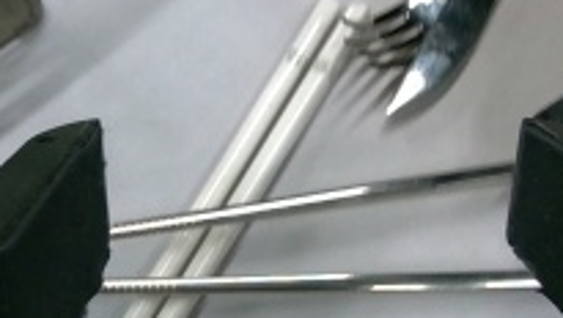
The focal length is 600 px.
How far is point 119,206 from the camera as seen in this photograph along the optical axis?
17.2cm

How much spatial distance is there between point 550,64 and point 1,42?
185mm

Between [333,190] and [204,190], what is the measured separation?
3.8cm

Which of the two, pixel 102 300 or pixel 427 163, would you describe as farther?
pixel 427 163

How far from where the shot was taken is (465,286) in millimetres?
171

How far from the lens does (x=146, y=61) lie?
0.633 feet

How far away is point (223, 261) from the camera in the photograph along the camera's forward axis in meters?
0.168

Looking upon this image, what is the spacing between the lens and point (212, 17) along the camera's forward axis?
203 millimetres

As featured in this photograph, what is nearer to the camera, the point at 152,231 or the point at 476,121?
the point at 152,231

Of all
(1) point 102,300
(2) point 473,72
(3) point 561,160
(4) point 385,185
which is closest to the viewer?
(3) point 561,160

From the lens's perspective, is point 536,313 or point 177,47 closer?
point 536,313

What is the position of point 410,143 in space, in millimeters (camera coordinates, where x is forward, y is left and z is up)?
(190, -40, 5)

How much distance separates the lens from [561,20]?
218 mm

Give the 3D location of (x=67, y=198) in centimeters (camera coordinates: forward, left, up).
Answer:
(8.0, 2.9, -0.5)

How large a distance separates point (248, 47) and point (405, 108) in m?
0.056

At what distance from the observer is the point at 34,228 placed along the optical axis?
0.233 feet

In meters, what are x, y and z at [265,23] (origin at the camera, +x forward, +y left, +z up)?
(0.205, 0.006, 0.047)

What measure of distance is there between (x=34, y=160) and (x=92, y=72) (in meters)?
0.114

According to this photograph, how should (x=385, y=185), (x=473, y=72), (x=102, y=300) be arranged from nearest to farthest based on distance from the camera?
(x=102, y=300), (x=385, y=185), (x=473, y=72)

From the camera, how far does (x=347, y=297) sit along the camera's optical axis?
167 millimetres

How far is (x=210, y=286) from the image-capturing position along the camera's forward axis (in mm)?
163

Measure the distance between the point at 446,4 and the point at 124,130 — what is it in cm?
11.8
